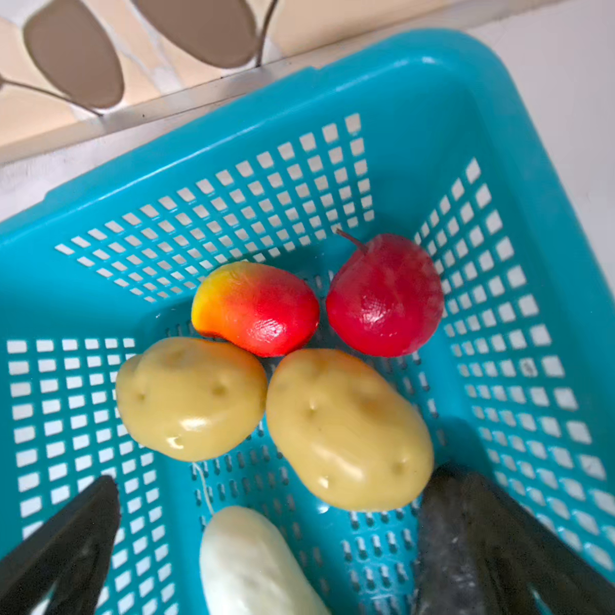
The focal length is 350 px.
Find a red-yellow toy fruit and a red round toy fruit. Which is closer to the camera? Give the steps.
Red-yellow toy fruit: pixel (256, 306), depth ≈ 19.4 cm
Red round toy fruit: pixel (386, 289), depth ≈ 16.8 cm
Compare the depths: 16.8 < 19.4
Closer to the camera: red round toy fruit
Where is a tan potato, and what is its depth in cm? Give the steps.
Position in the image: (348, 432)
Edges: (301, 479), (390, 385)
Span in the image = √((390 - 301)² + (479 - 385)²) = 129 px
Physical span ≈ 6.4 cm
Depth = focal length × physical span / span in the image = 350 × 6.4 / 129 = 17.4 cm
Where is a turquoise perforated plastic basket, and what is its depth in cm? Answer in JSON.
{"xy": [393, 142], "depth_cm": 16.2}
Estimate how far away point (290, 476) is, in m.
0.222
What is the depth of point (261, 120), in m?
0.146
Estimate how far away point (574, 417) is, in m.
0.118
